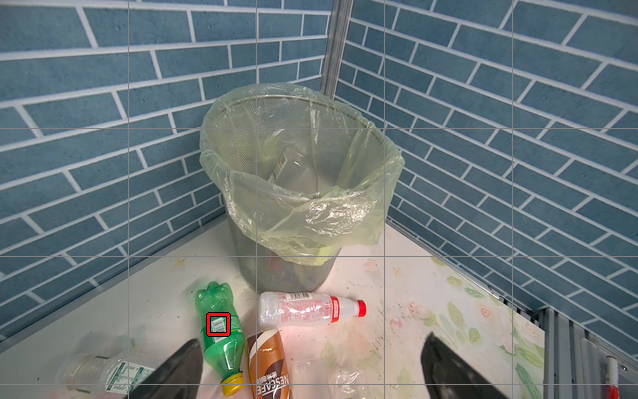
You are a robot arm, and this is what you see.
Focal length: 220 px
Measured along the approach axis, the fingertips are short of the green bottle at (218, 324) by 19 cm.
